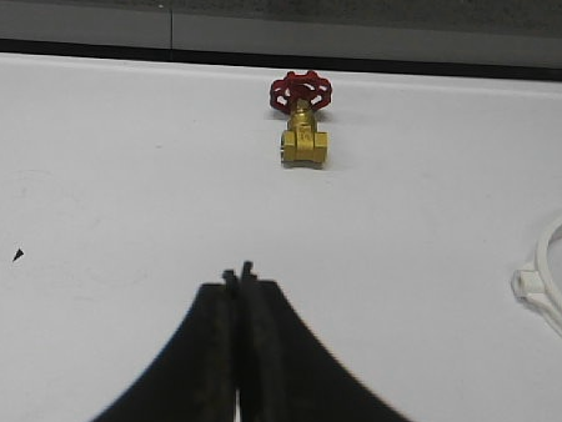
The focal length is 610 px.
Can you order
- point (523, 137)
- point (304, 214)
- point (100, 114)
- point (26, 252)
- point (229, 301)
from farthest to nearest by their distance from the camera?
point (523, 137) → point (100, 114) → point (304, 214) → point (26, 252) → point (229, 301)

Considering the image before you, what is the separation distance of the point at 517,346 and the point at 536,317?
0.029m

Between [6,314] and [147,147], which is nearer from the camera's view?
[6,314]

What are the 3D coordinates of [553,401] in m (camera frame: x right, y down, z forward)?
(0.156, 0.109, 0.374)

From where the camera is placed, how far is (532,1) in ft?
1.718

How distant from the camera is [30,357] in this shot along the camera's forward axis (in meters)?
0.351

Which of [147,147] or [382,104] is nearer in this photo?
[147,147]

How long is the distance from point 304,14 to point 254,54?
0.061m

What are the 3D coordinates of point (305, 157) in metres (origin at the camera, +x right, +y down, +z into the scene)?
(0.019, -0.041, 0.476)

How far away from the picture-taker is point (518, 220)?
0.471m

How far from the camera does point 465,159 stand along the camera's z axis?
20.11 inches

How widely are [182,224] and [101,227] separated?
56 mm

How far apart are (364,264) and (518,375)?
11.2 cm

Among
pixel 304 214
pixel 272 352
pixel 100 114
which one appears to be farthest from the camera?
pixel 100 114

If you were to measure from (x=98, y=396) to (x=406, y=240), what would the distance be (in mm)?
232

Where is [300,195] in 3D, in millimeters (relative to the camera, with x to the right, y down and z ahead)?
(14, -12, 463)

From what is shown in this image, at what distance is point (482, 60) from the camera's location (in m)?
0.578

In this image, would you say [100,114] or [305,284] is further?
[100,114]

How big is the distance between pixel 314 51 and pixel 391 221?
19.5 cm

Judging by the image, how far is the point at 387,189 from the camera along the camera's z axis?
1.566ft

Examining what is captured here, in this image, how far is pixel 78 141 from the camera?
1.555ft

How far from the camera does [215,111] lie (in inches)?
20.35

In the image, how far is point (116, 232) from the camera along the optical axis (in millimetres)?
419
